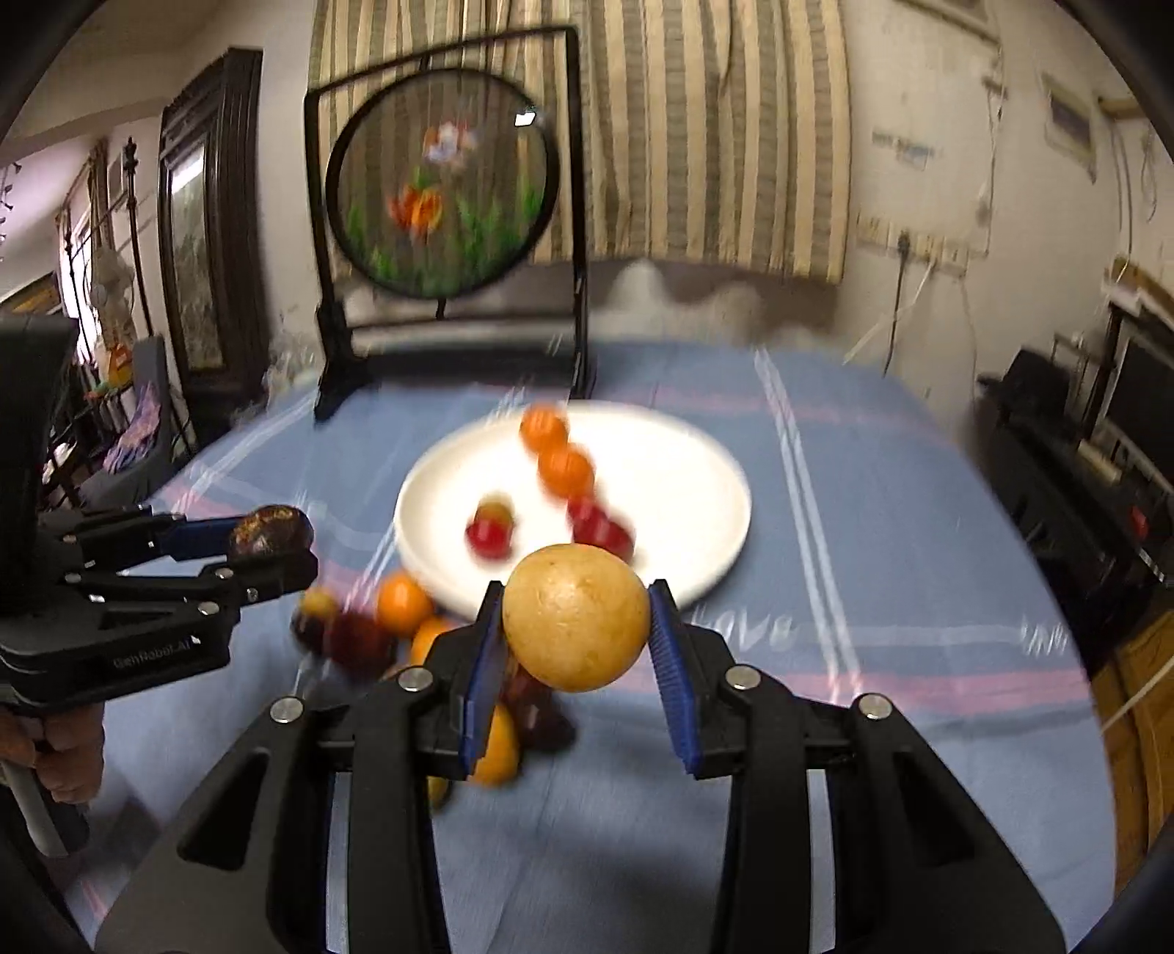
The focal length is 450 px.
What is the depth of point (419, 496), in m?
0.330
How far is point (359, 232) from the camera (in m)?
0.445
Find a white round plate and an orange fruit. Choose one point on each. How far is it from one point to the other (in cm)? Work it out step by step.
White round plate: pixel (666, 478), depth ≈ 36.5 cm
Orange fruit: pixel (564, 468), depth ≈ 33.3 cm
Gap across the image ≈ 8.2 cm
Depth gap = 36.5 - 33.3 = 3.2 cm
Total distance = sqrt(gap across the image^2 + depth gap^2) = sqrt(8.2^2 + 3.2^2) = 8.8 cm
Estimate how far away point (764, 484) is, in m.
0.353
